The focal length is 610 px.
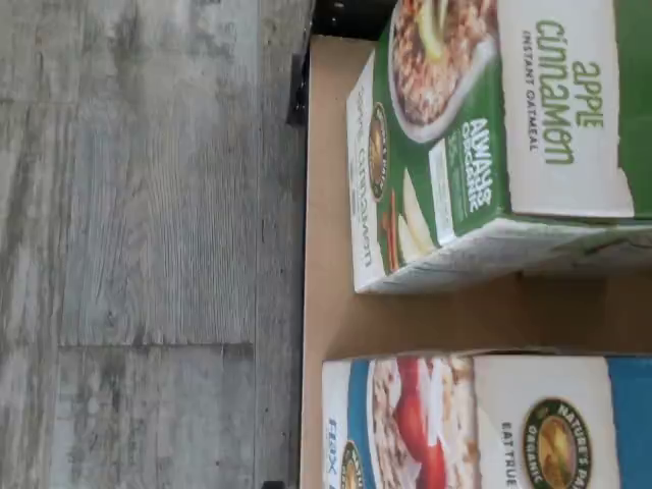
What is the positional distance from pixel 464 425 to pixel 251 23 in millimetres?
408

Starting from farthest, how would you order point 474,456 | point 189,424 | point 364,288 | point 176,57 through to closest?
point 176,57, point 189,424, point 364,288, point 474,456

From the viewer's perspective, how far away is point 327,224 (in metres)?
0.385

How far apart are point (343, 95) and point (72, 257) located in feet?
0.721

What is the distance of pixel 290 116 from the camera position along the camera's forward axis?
1.534 ft

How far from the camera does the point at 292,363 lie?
17.46 inches

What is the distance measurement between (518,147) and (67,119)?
372 mm

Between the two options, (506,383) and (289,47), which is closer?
(506,383)

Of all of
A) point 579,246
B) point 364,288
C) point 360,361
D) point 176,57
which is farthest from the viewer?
point 176,57

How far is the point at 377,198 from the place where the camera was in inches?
12.15

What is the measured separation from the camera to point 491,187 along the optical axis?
0.188 meters

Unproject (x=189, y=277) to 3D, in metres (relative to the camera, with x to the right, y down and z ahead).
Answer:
(-0.105, 0.016, 0.444)

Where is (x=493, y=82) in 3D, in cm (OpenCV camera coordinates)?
(4.9, -5.4, 19.2)

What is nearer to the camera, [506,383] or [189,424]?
[506,383]

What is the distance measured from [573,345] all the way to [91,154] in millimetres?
359

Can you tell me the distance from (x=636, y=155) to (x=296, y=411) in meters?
0.306

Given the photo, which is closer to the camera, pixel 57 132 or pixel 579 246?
pixel 579 246

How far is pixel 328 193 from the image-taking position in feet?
1.276

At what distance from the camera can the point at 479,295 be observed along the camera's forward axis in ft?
1.274

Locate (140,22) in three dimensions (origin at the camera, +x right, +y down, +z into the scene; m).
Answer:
(-0.150, -0.179, 0.477)

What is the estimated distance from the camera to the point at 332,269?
38.0 centimetres

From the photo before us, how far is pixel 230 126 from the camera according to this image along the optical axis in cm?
47.2

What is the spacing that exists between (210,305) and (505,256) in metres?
0.257
